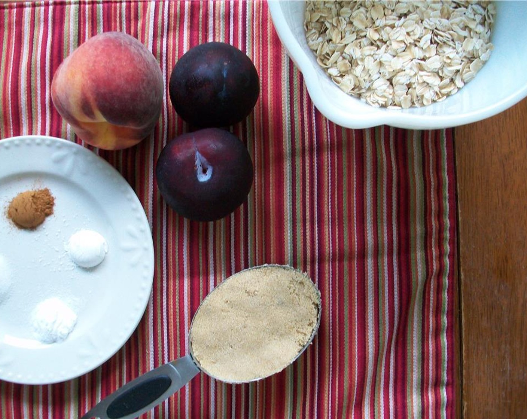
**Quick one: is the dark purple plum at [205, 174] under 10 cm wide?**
Yes

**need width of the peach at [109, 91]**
7.2 cm

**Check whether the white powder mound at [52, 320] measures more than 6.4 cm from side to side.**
No

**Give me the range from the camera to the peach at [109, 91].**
47.8 cm

